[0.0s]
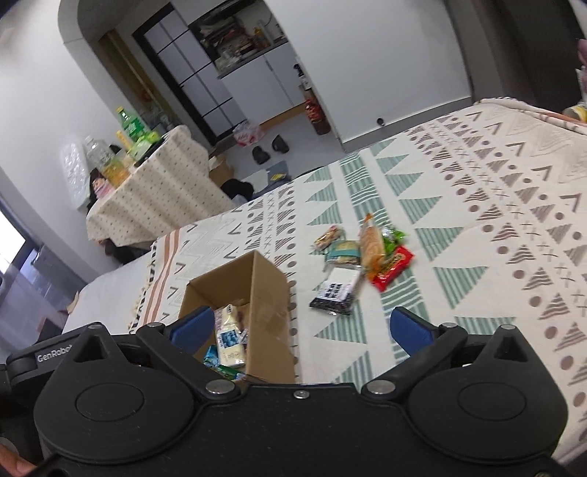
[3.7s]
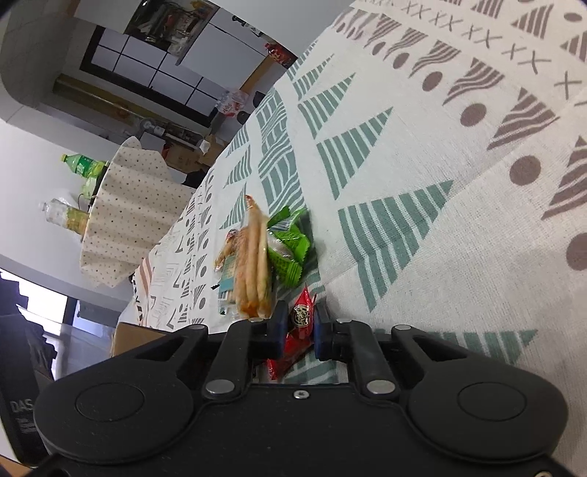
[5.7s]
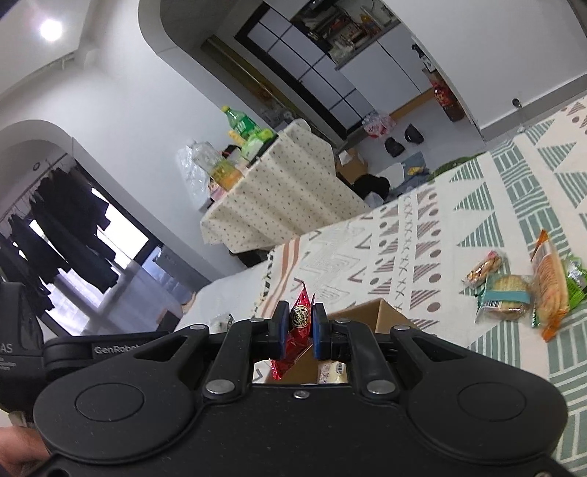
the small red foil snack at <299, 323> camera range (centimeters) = 12.6
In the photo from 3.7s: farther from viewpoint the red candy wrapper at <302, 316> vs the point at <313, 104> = point at <313, 104>
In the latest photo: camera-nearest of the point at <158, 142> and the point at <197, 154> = point at <197, 154>
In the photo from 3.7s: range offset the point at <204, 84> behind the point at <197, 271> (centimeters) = 224.8
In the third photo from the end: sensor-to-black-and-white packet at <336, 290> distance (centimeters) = 37.9
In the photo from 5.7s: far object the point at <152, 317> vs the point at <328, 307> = point at <152, 317>
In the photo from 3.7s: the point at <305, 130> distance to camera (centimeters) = 26.1
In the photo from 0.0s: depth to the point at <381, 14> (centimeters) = 102.8
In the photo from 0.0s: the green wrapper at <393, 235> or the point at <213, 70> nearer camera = green wrapper at <393, 235>
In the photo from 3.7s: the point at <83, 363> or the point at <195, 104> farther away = point at <195, 104>
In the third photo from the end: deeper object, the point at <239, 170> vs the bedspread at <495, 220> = point at <239, 170>
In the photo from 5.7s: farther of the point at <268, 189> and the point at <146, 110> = point at <146, 110>
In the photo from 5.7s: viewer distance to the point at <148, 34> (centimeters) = 127.9
